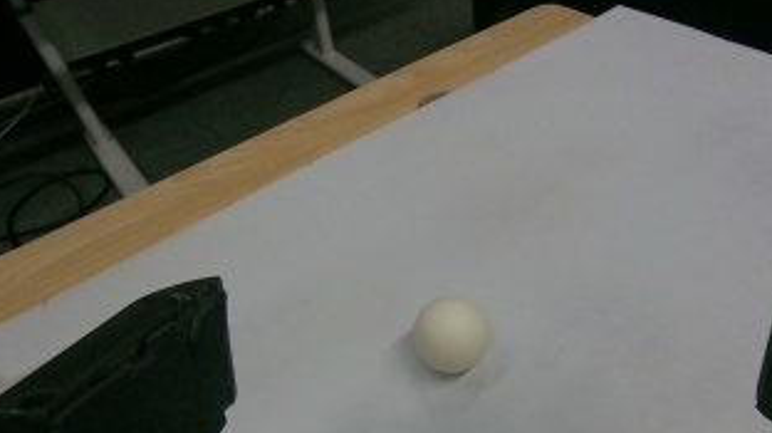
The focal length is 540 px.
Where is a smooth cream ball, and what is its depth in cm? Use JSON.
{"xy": [451, 330], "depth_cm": 26.6}
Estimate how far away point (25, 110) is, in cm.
164.9
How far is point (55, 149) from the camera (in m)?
1.516
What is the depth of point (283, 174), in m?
0.440
